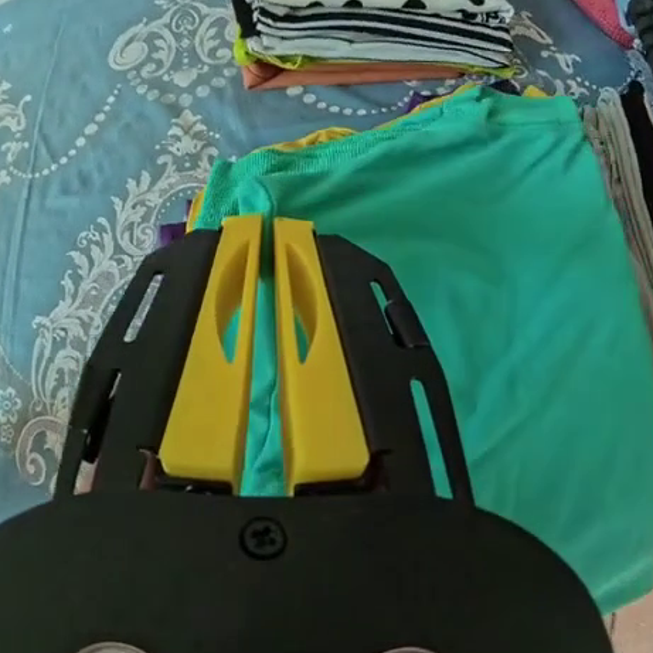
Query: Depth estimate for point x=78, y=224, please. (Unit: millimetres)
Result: Around 568 mm
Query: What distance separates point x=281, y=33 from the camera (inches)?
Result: Around 18.6 in
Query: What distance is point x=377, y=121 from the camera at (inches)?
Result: Around 23.6 in
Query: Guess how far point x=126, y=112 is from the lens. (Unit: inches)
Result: Around 24.3 in
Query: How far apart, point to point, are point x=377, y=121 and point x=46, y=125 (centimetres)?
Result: Around 68.1 cm
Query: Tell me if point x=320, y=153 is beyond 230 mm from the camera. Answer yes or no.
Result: Yes
